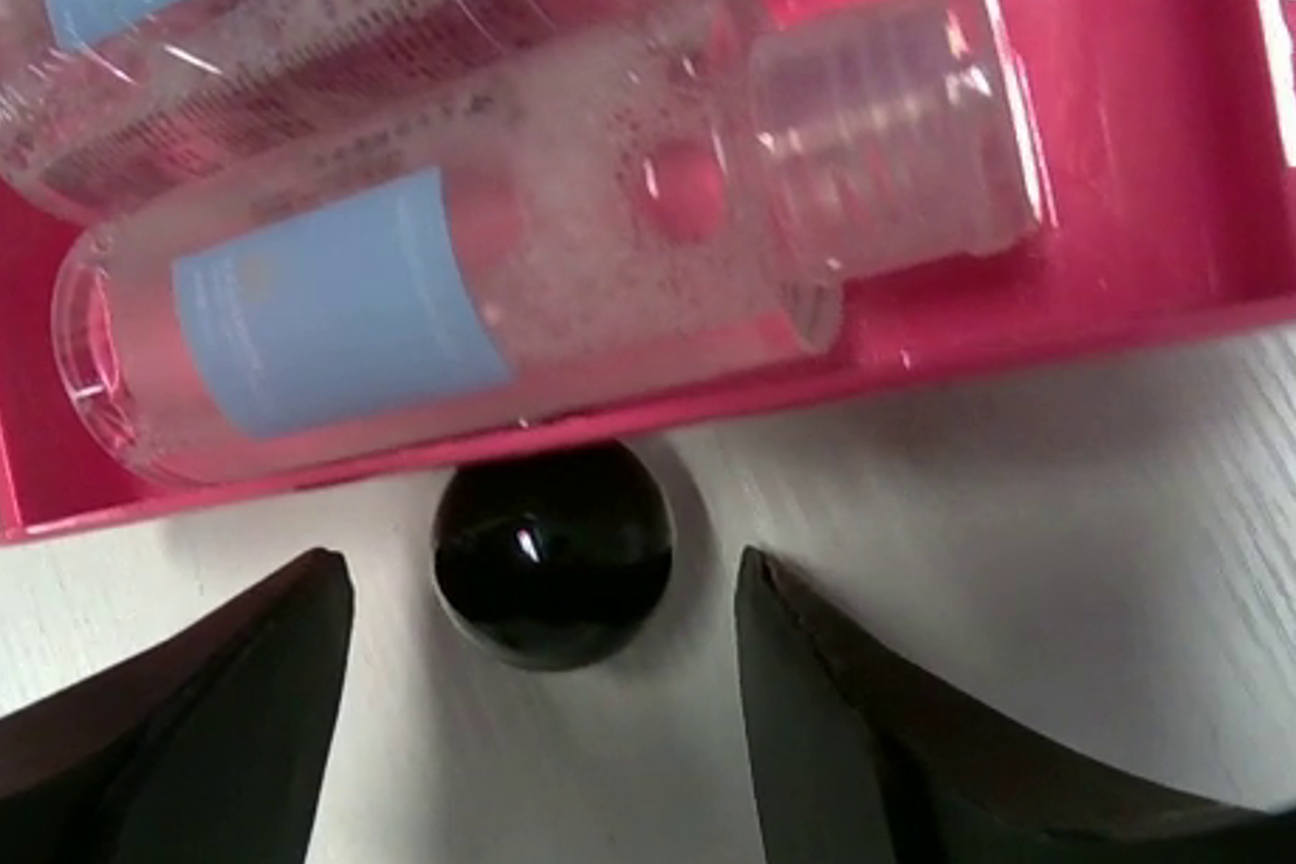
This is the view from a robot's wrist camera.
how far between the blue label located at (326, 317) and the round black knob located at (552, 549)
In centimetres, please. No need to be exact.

roughly 4 centimetres

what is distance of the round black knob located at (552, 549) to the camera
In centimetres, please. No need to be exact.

roughly 12 centimetres

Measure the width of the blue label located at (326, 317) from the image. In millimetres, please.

roughly 23 millimetres

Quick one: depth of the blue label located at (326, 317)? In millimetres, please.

roughly 119 millimetres

